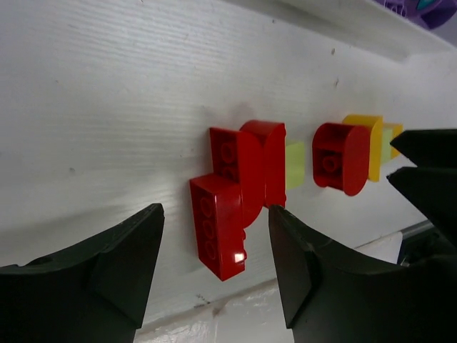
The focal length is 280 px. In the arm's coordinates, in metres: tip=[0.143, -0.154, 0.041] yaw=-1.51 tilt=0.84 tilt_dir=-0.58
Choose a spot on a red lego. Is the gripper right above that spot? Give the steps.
Red lego: at (340, 144)
Where the gripper would land: (200, 195)
Offset right in the image ≈ 0.128 m
Offset up in the image ≈ 0.019 m
Image right, in the arm's axes = (cos(yaw), sin(yaw)) = (cos(-1.51), sin(-1.51)) = (0.061, -0.998)
Image up, in the arm's axes = (-sin(yaw), cos(yaw)) = (0.998, 0.061)
Move = offset right · image right + offset up · image up = 0.128 · (0.061, -0.998) + 0.019 · (0.998, 0.061) = (0.027, -0.127) m
New position = tip + move = (0.143, -0.154) + (0.027, -0.127) = (0.170, -0.281) m
Distance to move = √(0.027² + (-0.127)²) = 0.130 m
Lined up (within 0.02 m)? 0.130 ≥ 0.02, so no
